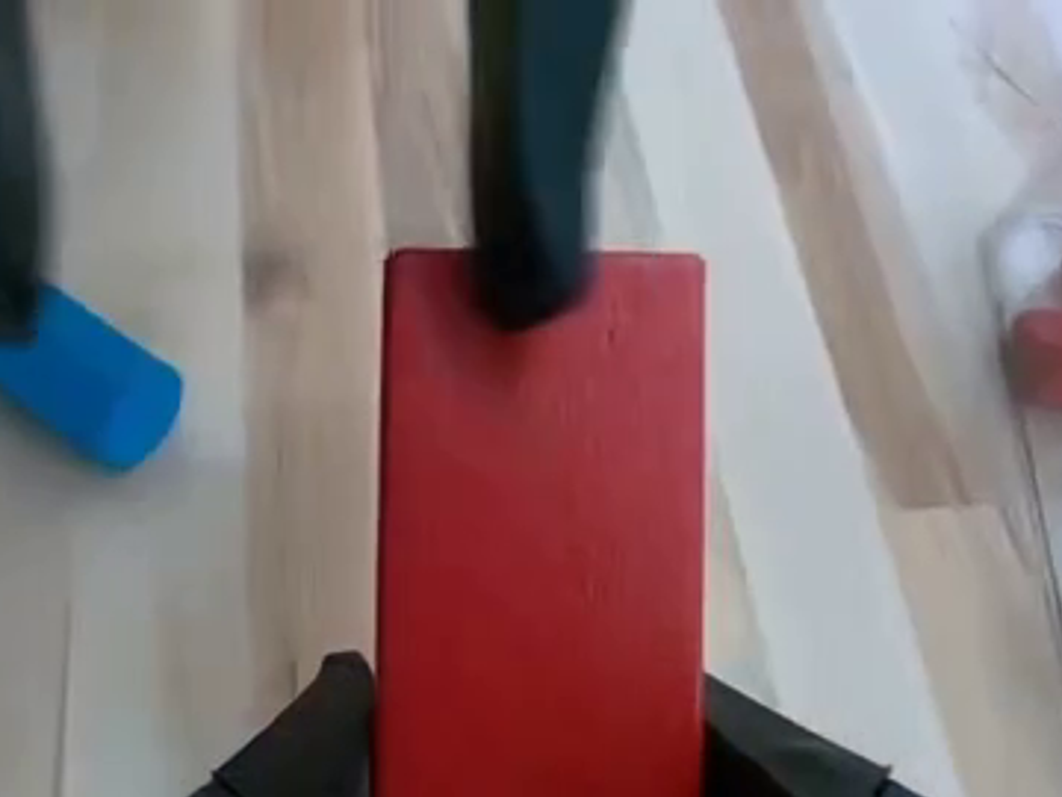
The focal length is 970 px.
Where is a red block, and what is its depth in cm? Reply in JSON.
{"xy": [538, 766], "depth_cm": 8.7}
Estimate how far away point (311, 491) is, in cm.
25.7
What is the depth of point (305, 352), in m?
0.28
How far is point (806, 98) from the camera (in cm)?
34.0
